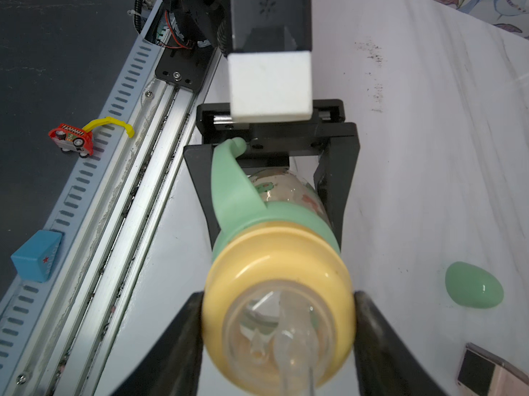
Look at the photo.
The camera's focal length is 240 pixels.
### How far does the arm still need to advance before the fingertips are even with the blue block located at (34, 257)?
approx. 14 cm

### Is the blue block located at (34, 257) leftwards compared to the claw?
yes

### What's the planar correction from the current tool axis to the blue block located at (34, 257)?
28 cm to the left, 12 cm down

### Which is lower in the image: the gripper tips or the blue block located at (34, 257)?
the gripper tips

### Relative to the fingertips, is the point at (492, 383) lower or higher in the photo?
lower

